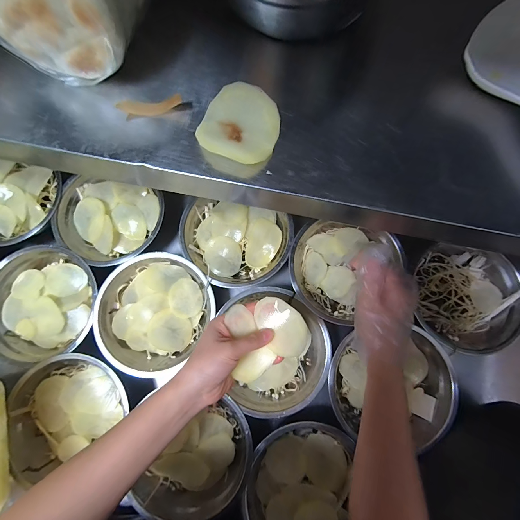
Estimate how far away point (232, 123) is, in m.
0.205
